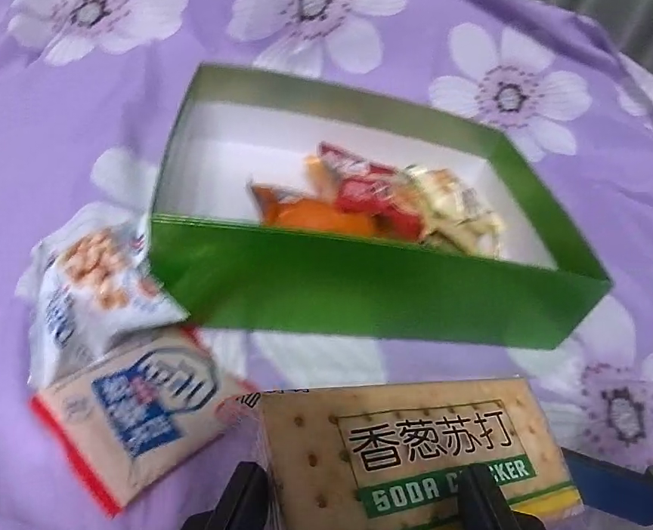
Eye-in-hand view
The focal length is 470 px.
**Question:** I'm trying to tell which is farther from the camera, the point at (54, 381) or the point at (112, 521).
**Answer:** I'd go with the point at (54, 381).

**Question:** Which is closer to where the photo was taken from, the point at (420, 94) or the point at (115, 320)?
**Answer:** Pretty sure it's the point at (115, 320).

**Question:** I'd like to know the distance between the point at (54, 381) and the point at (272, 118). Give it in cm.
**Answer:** ~26.3 cm

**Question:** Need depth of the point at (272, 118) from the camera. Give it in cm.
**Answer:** Approximately 36.6 cm.

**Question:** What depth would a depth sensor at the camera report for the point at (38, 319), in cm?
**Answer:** Roughly 18.6 cm.

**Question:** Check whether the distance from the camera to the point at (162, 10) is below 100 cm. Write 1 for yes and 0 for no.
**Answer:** 1

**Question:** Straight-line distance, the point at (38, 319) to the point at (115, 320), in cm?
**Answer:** My estimate is 4.1 cm.

